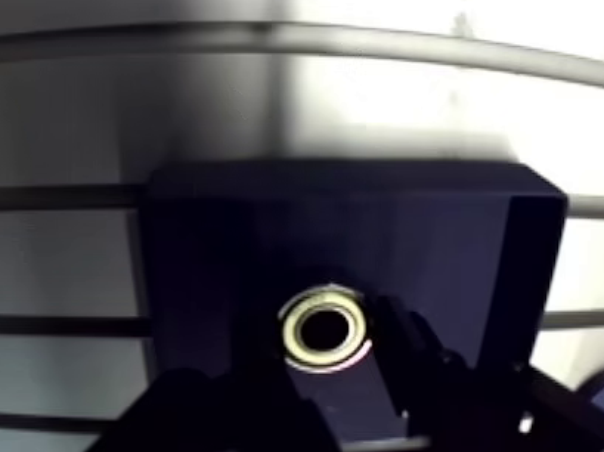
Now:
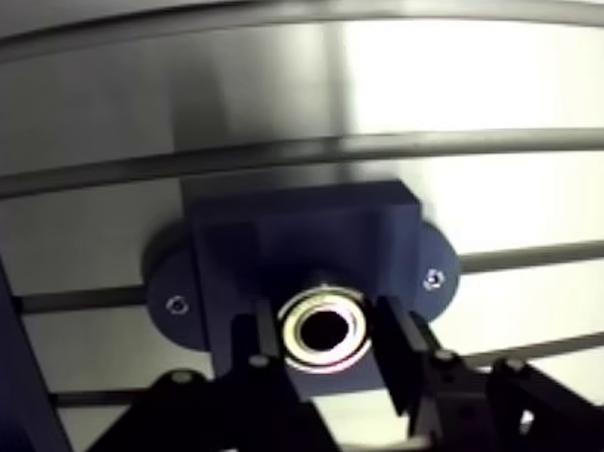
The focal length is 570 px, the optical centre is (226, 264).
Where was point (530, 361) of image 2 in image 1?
out of view
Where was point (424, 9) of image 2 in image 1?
out of view
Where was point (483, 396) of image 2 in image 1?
on the gripper
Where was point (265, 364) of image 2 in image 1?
on the gripper
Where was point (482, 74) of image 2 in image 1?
out of view
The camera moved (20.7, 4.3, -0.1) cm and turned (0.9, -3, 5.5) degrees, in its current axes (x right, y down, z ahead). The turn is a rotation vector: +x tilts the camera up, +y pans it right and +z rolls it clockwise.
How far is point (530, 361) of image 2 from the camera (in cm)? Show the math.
Match in image 1: out of view, so can't triangulate
Estimated depth ≈ 23.7 cm
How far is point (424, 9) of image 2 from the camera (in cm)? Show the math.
Match in image 1: out of view, so can't triangulate
Estimated depth ≈ 17.4 cm
